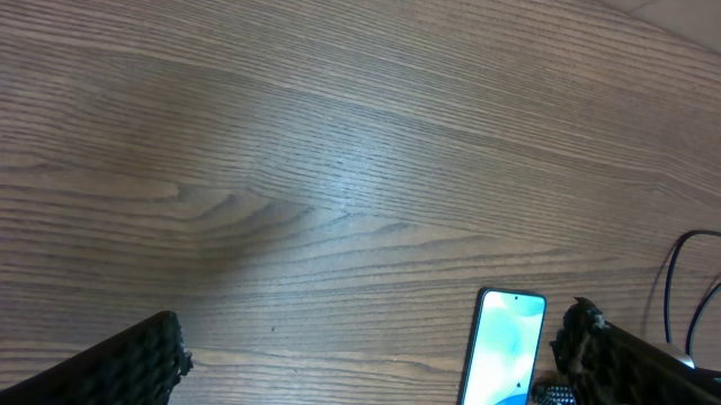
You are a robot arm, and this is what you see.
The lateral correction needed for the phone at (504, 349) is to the right.
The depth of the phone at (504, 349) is 353 millimeters.
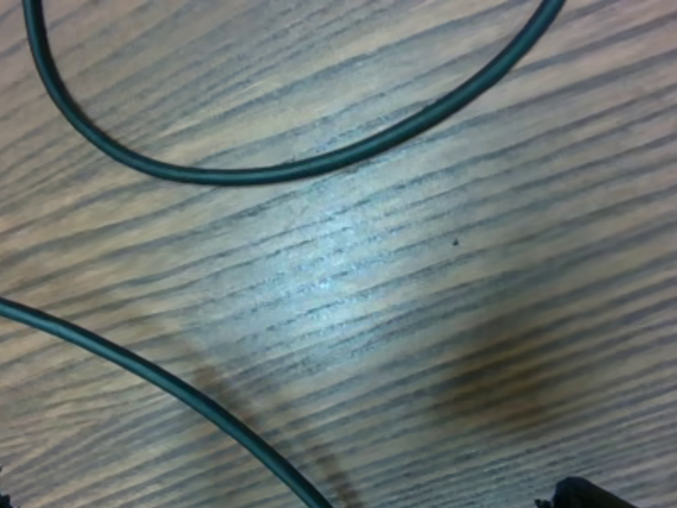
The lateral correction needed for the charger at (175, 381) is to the left.
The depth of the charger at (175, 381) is 139 millimeters.
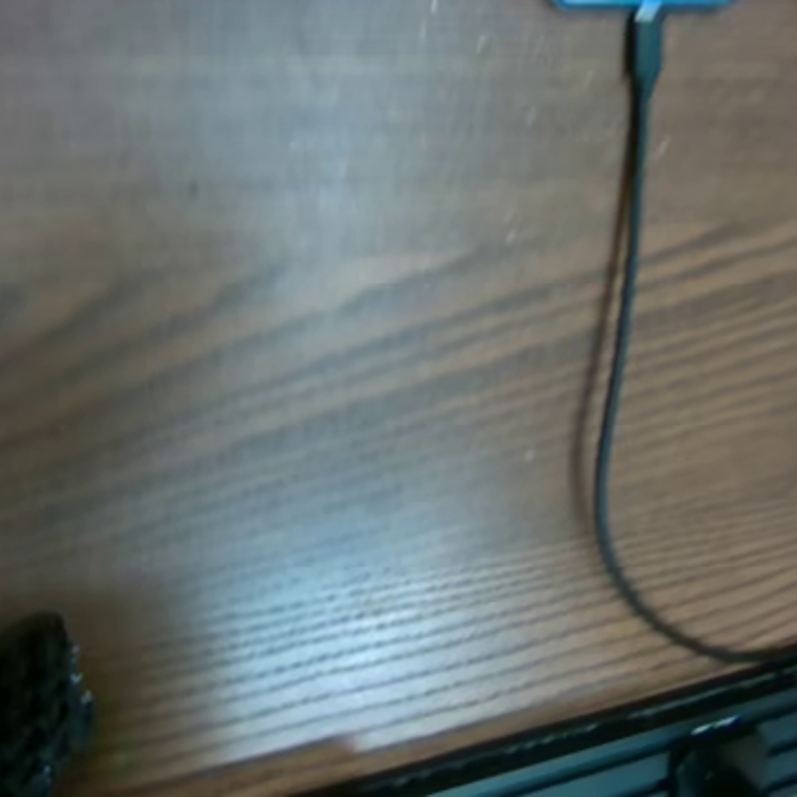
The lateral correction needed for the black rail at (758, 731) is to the right.
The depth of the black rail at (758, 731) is 319 millimeters.
